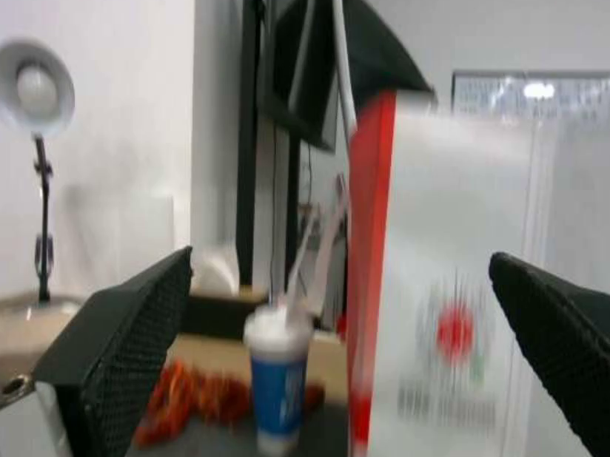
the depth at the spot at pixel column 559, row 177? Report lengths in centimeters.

Maybe 19.4 cm.

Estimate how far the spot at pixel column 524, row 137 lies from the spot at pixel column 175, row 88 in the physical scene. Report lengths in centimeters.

Roughly 83.5 cm in a straight line.

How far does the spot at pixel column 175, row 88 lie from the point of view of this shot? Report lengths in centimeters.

Somewhere near 87.7 cm.

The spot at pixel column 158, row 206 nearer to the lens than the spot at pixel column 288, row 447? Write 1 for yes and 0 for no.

0

